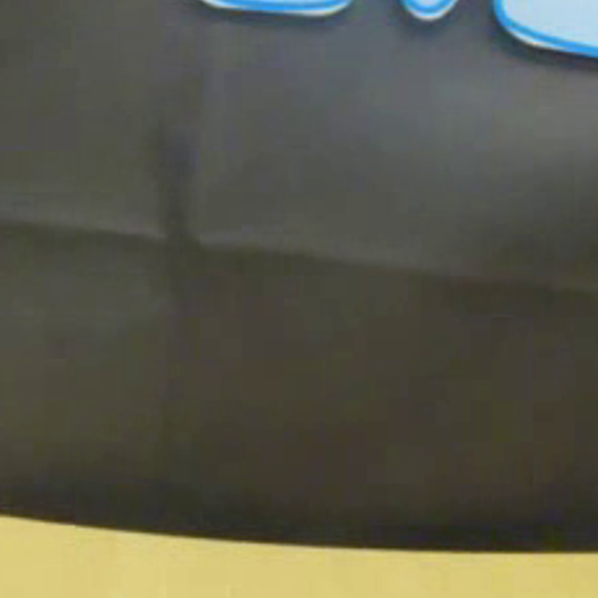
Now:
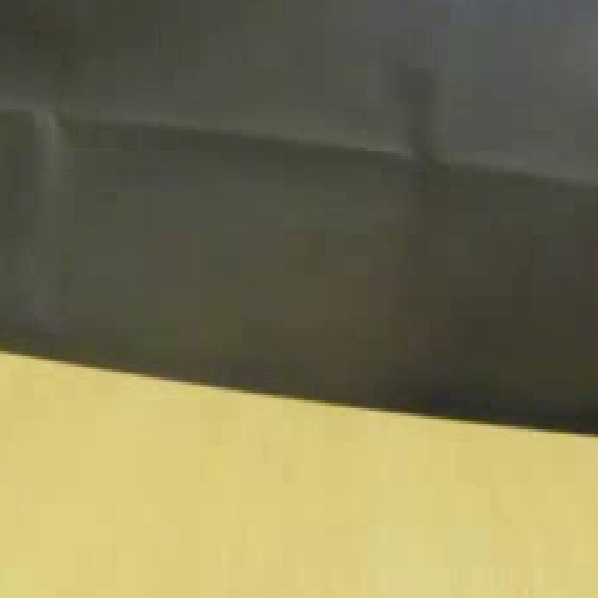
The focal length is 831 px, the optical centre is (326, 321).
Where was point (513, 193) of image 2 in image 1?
[284, 270]
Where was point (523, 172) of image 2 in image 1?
[296, 246]
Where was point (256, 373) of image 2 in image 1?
[7, 482]
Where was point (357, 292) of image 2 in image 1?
[110, 390]
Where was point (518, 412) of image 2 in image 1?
[309, 517]
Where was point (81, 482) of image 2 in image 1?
out of view
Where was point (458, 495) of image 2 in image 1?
out of view
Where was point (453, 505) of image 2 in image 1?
out of view
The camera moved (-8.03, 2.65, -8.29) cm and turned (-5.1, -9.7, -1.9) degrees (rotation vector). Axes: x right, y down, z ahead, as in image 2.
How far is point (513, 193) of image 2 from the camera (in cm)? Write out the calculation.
Match in image 1: (284, 270)
Lens distortion: too large to triangulate
Depth by eye ≈ 65.2 cm
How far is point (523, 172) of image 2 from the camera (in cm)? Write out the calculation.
Match in image 1: (296, 246)
Lens distortion: too large to triangulate
Depth by eye ≈ 64.7 cm
